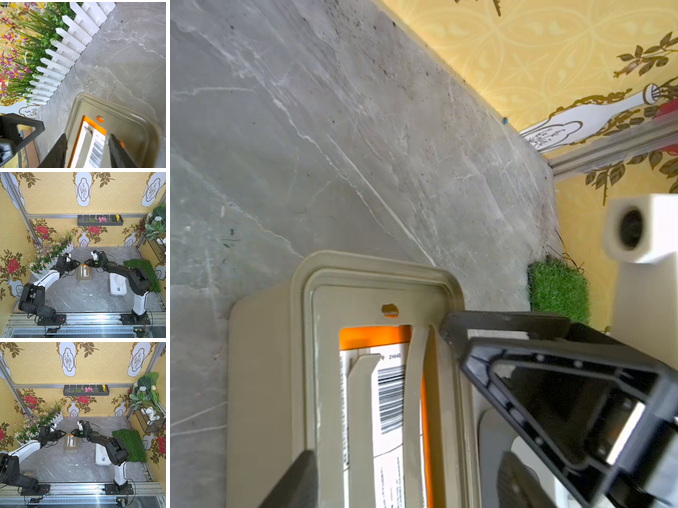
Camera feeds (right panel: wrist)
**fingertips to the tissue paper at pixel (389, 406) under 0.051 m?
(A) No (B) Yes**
(A)

